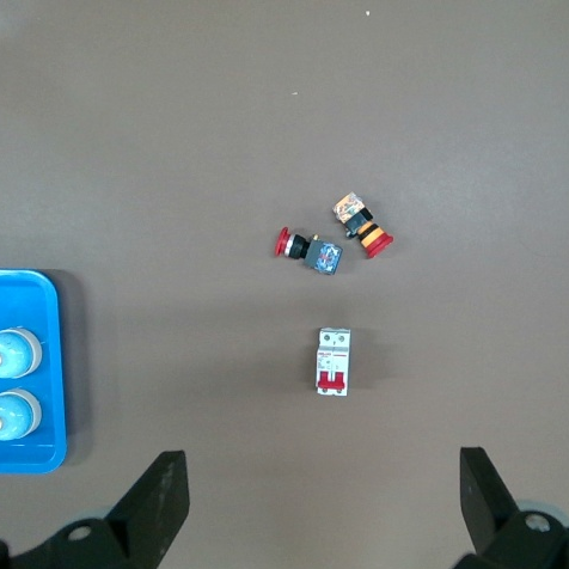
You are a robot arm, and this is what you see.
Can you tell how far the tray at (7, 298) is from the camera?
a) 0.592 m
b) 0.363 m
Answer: a)
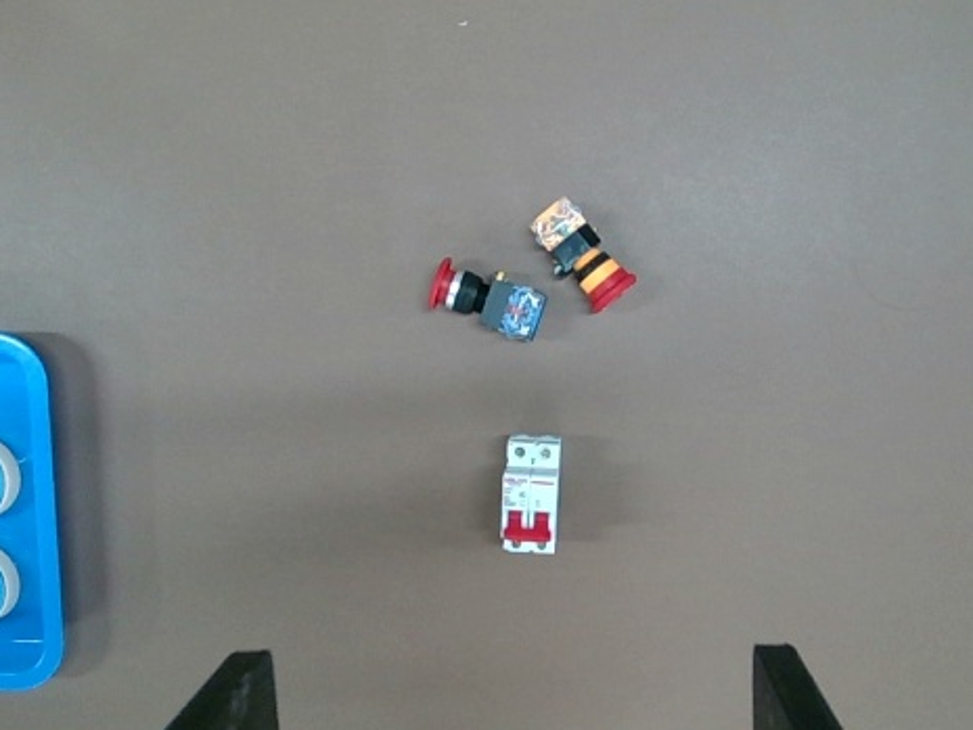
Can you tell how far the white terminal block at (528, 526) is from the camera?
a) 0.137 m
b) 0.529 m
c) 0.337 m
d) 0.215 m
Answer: b)
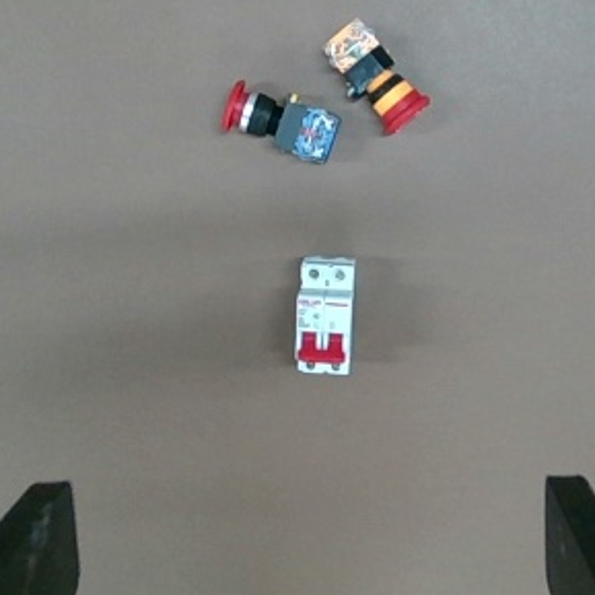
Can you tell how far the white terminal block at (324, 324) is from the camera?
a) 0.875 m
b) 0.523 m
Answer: b)
